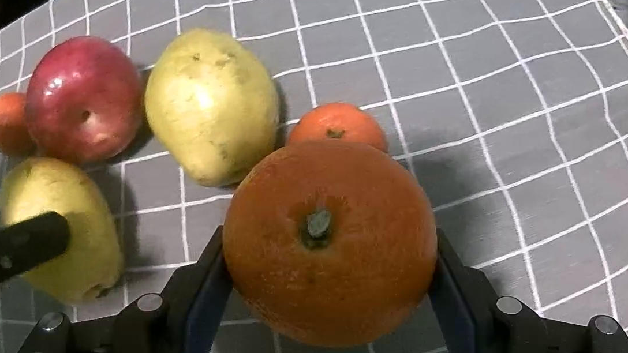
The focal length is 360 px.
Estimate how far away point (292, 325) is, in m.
0.082
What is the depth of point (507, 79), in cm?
18.1
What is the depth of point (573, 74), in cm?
16.7
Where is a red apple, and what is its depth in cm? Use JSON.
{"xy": [82, 109], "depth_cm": 14.7}
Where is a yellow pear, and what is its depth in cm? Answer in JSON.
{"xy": [210, 96], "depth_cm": 13.8}
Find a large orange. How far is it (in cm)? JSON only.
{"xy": [329, 234], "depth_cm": 8.1}
